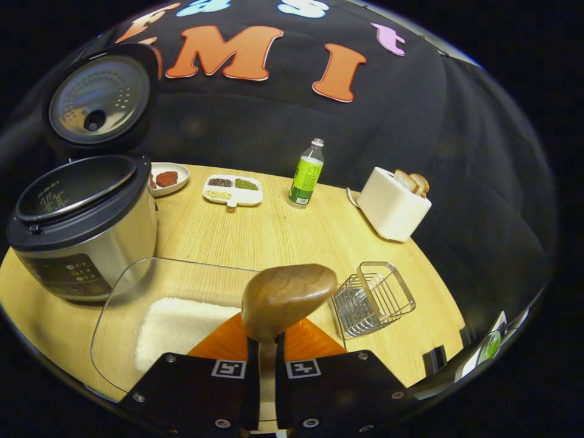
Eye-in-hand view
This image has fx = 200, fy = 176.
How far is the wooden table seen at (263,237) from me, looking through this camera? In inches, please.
15.2 in

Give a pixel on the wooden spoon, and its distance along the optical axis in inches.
(287,298), 3.1 in

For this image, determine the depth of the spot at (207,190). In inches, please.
18.3 in

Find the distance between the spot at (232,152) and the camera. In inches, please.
25.5 in

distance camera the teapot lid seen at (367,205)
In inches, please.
I can't spot any teapot lid.

